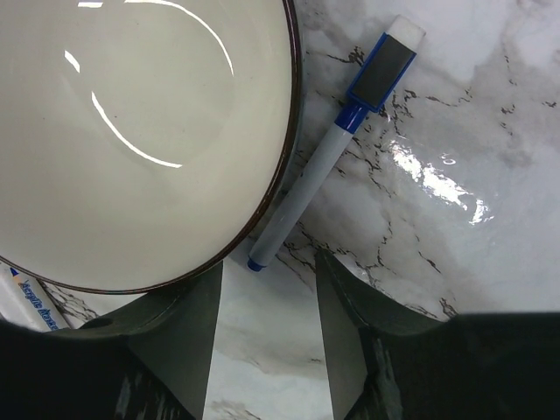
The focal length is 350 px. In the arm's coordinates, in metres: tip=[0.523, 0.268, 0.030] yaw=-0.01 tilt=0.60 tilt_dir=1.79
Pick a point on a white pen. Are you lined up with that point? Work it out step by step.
White pen: at (394, 52)
Going straight down, the gripper lands at: (268, 257)
Error right in the image ≈ 0.046 m
Error up in the image ≈ 0.079 m
Image right, in the arm's axes = (cos(yaw), sin(yaw)) = (cos(-0.01), sin(-0.01)) = (1.000, -0.010)
Image up, in the arm's axes = (-sin(yaw), cos(yaw)) = (0.010, 1.000)
Move = error right × image right + error up × image up = 0.046 × (1.000, -0.010) + 0.079 × (0.010, 1.000) = (0.047, 0.079) m
Target = tip + move = (0.523, 0.268) + (0.047, 0.079) = (0.570, 0.347) m
Length of the move = √(0.047² + 0.079²) = 0.092 m
Lined up (within 0.02 m)? 0.092 ≥ 0.02, so no
